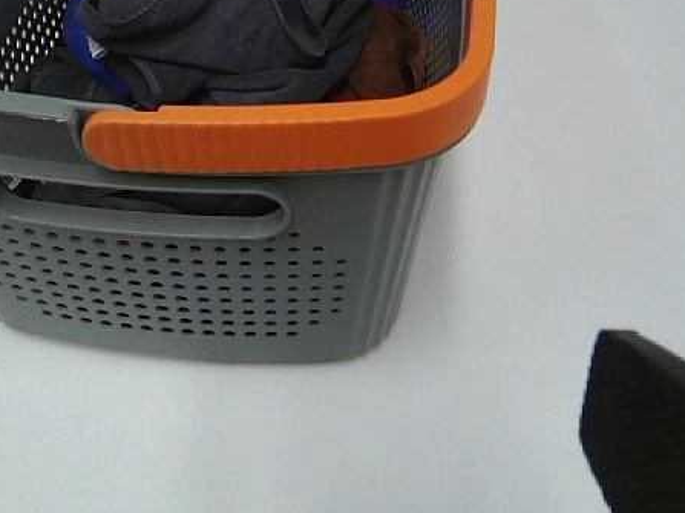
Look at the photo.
**Which side of the image, right or left, is farther from the grey perforated basket at (212, 268)?**
right

**Of the two sideways gaps around the grey perforated basket at (212, 268), is the gap to the left border the larger one?**
no

